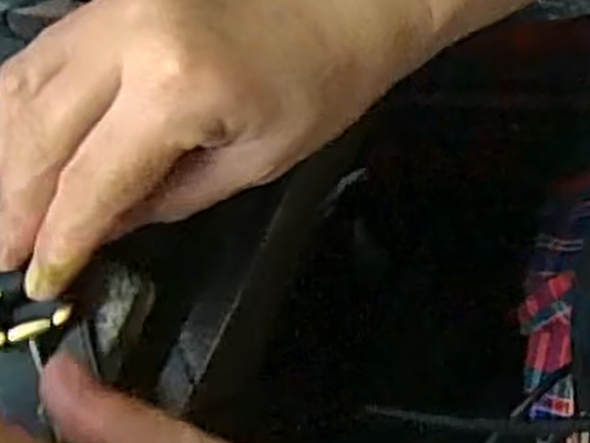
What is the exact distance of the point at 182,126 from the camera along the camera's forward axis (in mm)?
233

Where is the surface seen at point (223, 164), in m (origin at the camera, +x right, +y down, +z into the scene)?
(-0.020, -0.017, 0.256)

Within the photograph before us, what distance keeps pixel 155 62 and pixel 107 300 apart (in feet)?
0.276

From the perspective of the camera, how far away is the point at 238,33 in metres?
0.236

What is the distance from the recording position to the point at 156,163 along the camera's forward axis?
0.781 feet

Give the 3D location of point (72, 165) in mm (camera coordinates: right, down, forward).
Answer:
(-60, -16, 247)

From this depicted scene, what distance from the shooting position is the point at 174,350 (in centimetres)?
29.3

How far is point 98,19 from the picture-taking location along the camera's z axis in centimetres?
24.6

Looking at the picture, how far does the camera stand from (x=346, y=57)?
0.246m

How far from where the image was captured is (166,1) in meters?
0.235

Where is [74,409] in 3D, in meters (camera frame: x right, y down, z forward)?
(-0.053, 0.046, 0.229)

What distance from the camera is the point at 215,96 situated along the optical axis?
230mm

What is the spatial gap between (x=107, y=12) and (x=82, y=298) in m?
0.088

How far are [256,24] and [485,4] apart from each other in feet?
0.269

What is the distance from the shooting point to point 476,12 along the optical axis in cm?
27.4
